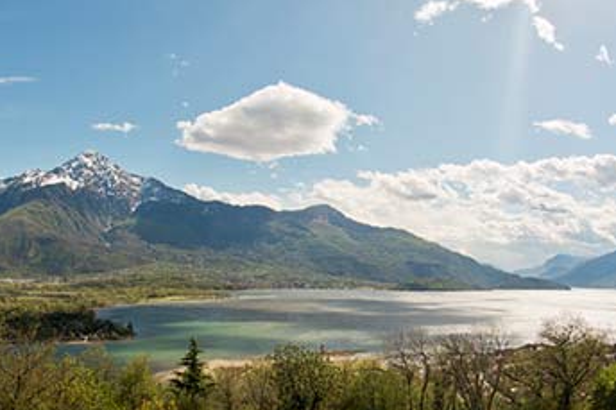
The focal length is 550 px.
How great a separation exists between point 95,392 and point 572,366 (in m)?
59.1

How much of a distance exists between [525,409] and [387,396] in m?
17.7

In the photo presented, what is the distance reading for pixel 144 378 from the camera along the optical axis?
73187 mm

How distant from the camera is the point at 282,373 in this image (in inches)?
2408

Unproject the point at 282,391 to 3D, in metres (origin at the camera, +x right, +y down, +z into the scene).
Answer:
(-2.98, 20.85, 61.05)

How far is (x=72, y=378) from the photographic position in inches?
2519

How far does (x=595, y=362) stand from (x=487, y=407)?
15.6 metres

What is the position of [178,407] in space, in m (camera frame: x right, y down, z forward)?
(-12.66, 19.70, 52.80)

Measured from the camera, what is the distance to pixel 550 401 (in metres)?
70.7

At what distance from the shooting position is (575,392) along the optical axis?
74440mm

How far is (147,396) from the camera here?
71.9 metres

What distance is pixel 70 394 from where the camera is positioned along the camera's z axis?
60.1 meters

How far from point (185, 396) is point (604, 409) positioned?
45.6 meters

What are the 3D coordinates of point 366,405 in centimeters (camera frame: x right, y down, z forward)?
(740, 2592, 7081)

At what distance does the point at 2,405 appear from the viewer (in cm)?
5644

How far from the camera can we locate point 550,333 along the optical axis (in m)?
73.6
